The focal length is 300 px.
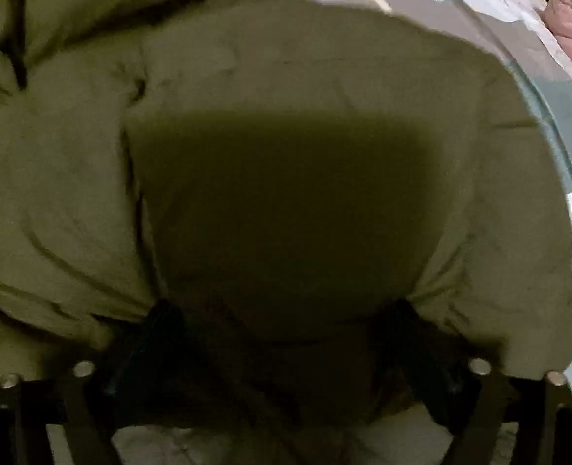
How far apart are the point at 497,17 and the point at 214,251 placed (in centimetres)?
48.8

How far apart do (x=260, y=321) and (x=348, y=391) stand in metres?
0.044

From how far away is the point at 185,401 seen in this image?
0.100 metres

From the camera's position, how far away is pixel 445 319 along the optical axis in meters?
0.109

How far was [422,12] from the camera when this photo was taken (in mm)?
224

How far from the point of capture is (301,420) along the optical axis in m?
0.101

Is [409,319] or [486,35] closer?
[409,319]

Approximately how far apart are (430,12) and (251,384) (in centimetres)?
35.3

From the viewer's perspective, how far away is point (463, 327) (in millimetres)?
107

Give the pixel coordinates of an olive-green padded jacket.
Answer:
(287, 101)

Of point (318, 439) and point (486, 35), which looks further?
point (486, 35)

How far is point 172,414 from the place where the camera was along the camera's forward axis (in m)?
0.099

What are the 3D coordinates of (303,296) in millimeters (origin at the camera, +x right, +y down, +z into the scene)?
(6, 23, 106)

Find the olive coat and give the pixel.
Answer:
(287,140)

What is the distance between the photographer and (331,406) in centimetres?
10.3

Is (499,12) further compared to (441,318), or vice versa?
(499,12)

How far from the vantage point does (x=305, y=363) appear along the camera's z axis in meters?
0.106

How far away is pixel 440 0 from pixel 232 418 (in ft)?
1.399

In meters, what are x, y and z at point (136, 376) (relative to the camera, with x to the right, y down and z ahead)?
(-0.043, 0.042, 0.073)
